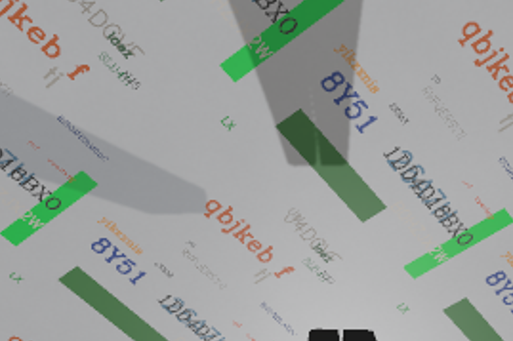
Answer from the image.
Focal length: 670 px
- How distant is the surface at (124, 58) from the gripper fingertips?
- 5.7 centimetres
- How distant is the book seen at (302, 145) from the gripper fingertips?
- 3.2 centimetres
